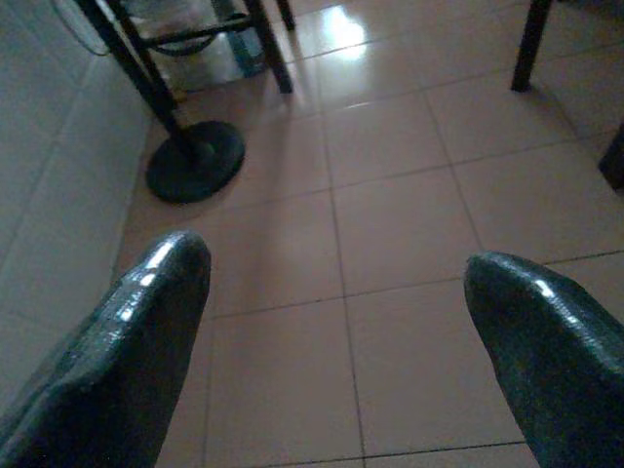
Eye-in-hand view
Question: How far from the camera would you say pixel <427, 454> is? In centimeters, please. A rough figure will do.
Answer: That's 67 centimeters.

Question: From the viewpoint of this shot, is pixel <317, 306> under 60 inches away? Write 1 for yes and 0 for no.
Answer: 1

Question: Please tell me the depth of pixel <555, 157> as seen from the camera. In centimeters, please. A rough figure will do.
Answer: Roughly 89 centimeters.

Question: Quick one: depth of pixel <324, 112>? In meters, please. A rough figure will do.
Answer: Close to 1.17 meters.

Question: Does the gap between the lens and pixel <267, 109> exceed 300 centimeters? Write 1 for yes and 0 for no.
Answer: 0

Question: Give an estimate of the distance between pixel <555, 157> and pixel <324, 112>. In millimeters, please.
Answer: My estimate is 614 millimeters.

